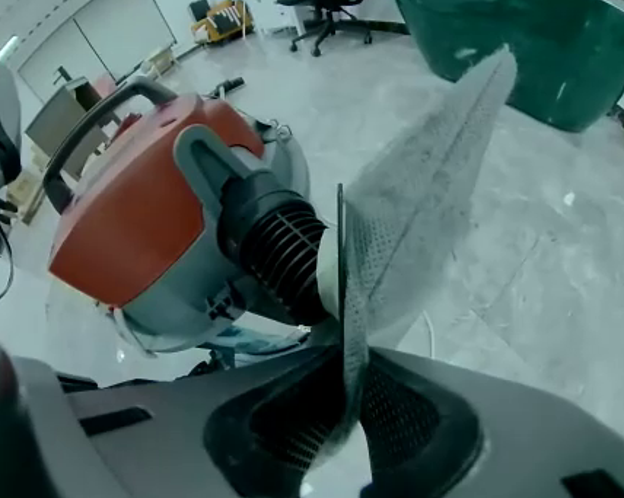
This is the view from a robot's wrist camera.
Pixel (486,252) is how far from pixel (305,64)?
A. 1.547 m
B. 0.478 m
C. 2.784 m
D. 0.860 m

A. 1.547 m

In this picture, how far from the camera is pixel (486,252)?
A. 0.199 m
B. 0.419 m

B. 0.419 m

Would you say pixel (305,64) is behind pixel (519,120), depth-wise, from the camera's view?
A. No
B. Yes

B. Yes

From where this photo was taken, how far away is pixel (165,337)?
A. 0.110 m
B. 0.188 m

B. 0.188 m

Depth to pixel (172,341), please.
A. 0.188 m
B. 0.095 m

A. 0.188 m

Taking 0.3 m as the threshold, is pixel (194,338) beyond it from the camera?
A. No
B. Yes

A. No

Between pixel (496,200) and pixel (165,337), how far is it?
A. 0.483 m
B. 1.070 m
C. 0.719 m
D. 0.325 m

C. 0.719 m

